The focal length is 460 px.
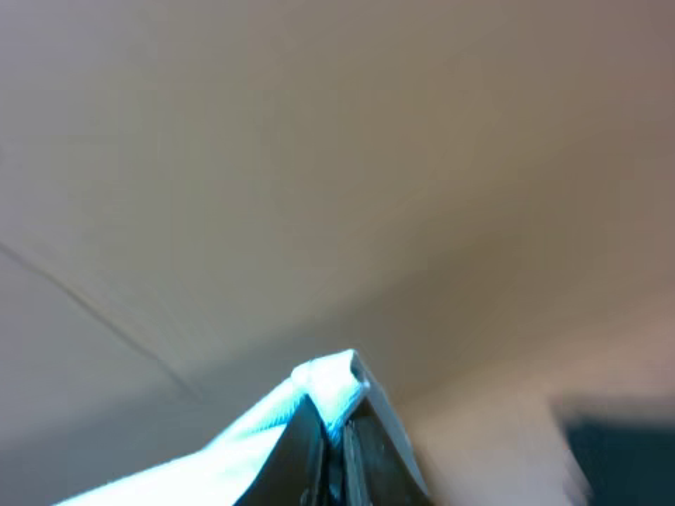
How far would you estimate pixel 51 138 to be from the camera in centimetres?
29.0

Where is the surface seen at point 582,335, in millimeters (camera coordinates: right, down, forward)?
(302, 101, 561)

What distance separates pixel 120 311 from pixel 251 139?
7.53 inches

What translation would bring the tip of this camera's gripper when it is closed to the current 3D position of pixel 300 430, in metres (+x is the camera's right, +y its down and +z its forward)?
(-0.005, -0.006, -0.021)

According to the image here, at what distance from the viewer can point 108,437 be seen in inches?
19.28

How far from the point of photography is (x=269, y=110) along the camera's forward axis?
1.025 feet

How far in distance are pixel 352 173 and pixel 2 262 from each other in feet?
0.889

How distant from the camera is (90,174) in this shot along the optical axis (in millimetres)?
310

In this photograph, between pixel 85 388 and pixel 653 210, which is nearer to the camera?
pixel 85 388

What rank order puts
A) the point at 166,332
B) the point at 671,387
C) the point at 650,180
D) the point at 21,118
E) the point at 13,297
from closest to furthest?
the point at 21,118 → the point at 13,297 → the point at 166,332 → the point at 650,180 → the point at 671,387

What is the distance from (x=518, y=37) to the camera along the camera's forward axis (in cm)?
32.1

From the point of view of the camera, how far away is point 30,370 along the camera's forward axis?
1.320ft

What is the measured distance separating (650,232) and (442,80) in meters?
0.334

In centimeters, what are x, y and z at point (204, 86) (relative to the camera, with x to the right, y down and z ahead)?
(-8.6, -10.8, 29.3)

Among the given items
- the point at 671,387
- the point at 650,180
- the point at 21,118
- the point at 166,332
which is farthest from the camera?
the point at 671,387

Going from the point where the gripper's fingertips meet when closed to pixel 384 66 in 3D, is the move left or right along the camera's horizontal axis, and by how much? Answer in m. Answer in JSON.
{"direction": "right", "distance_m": 0.033}

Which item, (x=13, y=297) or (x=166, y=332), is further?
(x=166, y=332)

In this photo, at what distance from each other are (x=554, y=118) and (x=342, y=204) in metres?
0.188

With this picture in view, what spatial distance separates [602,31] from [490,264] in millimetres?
224

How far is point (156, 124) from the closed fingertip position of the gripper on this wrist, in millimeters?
266

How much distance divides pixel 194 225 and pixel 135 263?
2.32 inches

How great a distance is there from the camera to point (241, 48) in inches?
11.19

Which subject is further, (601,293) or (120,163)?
(601,293)

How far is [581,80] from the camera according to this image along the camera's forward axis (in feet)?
1.173

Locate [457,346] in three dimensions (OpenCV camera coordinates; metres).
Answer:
(0.143, 0.111, 0.544)

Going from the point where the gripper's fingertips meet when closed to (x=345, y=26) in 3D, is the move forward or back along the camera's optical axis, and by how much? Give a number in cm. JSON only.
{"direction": "forward", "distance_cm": 19.5}

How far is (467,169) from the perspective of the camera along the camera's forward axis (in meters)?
0.385
